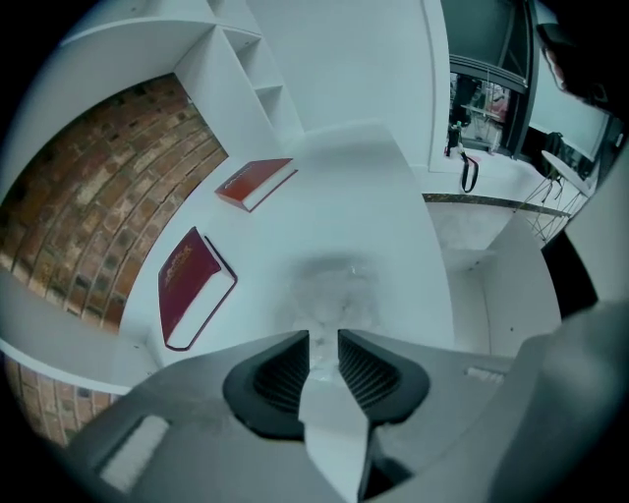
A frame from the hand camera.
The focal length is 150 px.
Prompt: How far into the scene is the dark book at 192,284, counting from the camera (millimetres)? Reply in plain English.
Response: The dark book at 192,284 has a depth from the camera of 179 millimetres.

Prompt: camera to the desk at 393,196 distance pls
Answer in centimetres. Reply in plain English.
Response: Along the camera's viewing axis, the desk at 393,196 is 21.3 centimetres out.

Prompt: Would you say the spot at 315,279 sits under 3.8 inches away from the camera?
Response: No.

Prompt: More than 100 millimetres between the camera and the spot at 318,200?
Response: Yes.

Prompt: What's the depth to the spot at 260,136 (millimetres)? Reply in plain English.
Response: From where the picture was taken, the spot at 260,136 is about 409 millimetres away.

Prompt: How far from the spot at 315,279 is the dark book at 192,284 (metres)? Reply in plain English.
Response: The distance separating the dark book at 192,284 and the spot at 315,279 is roughly 0.186 metres.

